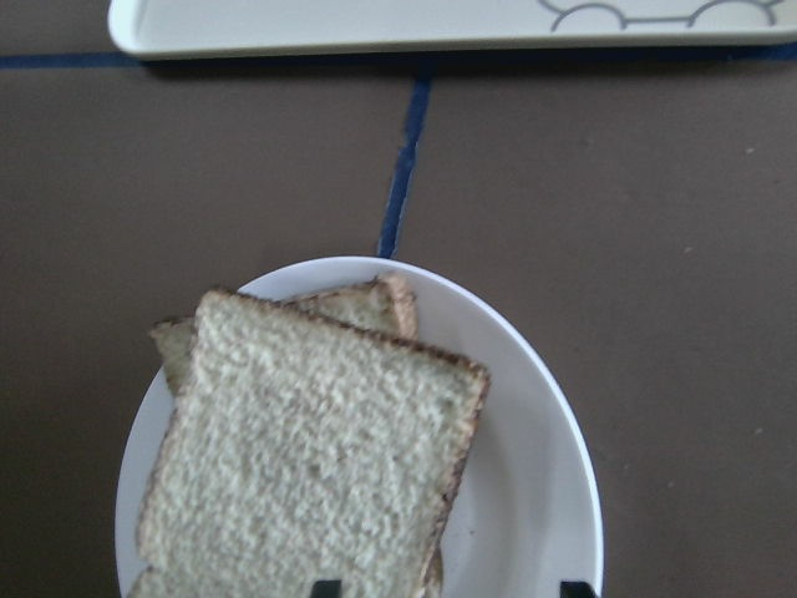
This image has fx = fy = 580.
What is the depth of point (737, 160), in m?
0.22
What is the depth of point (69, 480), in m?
0.30
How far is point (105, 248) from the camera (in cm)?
32.7
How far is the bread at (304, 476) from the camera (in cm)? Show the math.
Physical size ≈ 11.2 cm
Endpoints: (165, 438), (446, 516)
Size in the image = √((446 - 165)² + (516 - 438)²) = 292 px
Depth = focal length × physical size / size in the image = 580 × 11.2 / 292 = 22.2 cm
